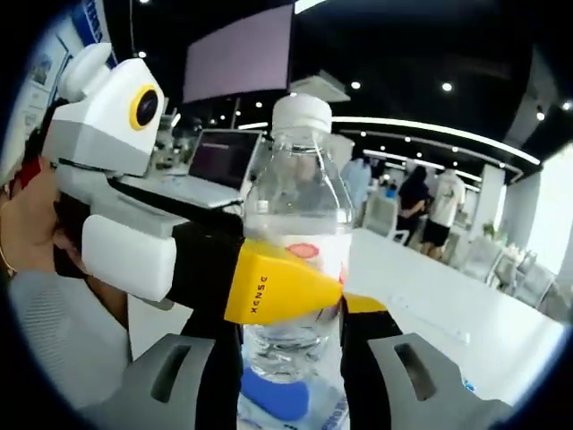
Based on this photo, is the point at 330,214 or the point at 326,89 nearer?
the point at 330,214

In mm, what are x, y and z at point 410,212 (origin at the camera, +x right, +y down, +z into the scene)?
(1566, 16, 2126)

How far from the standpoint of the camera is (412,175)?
227.2 centimetres

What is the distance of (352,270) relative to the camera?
1.886 ft

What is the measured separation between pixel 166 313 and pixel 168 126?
4.647 meters

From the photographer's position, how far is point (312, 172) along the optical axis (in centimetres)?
8.6

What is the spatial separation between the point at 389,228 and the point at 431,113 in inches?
105.63

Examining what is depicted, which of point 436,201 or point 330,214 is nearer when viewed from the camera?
point 330,214

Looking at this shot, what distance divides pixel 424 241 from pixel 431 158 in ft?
11.627

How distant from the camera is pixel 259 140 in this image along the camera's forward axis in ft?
2.018

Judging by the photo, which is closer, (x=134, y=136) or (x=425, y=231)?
(x=134, y=136)

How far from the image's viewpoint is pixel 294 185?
8.3cm

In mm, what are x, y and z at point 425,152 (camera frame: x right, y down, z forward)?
(3844, -1671, 4212)

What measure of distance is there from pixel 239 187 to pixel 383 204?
2.104 metres

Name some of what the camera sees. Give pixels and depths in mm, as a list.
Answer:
- open laptop (218, 161): 678 mm
- table (431, 296): 453 mm

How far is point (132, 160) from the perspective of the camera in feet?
0.269

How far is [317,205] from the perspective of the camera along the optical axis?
0.266 ft

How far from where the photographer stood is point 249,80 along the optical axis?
1.652 ft
